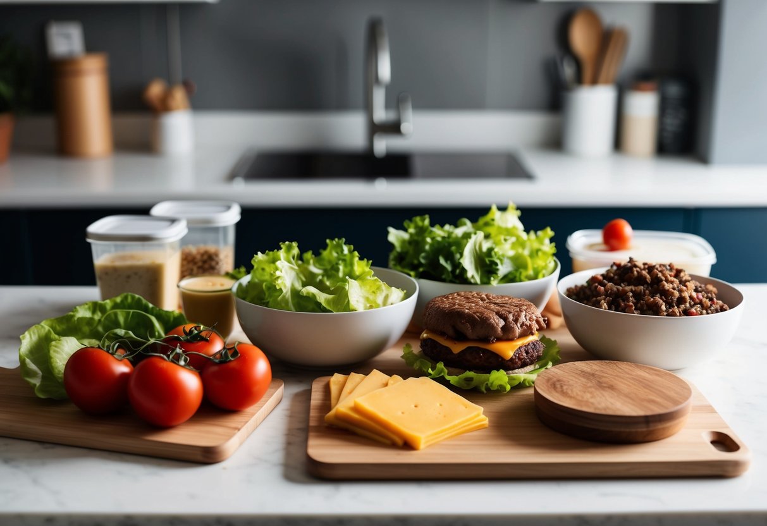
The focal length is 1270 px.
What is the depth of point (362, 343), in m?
1.177
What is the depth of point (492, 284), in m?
1.266
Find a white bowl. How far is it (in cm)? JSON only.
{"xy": [329, 328], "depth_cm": 116.0}
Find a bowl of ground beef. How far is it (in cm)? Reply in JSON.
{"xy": [650, 313], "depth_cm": 116.5}
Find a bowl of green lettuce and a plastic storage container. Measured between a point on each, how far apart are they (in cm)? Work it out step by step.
Bowl of green lettuce: pixel (322, 305), depth ~ 117.2 cm
Plastic storage container: pixel (644, 251), depth ~ 138.1 cm
Difference in the image plane ~ 34.3 cm
Depth difference = 138.1 - 117.2 = 20.9 cm
Distance = sqrt(difference in the image plane**2 + depth difference**2) = sqrt(34.3**2 + 20.9**2) = 40.2 cm
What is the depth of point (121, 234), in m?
1.291
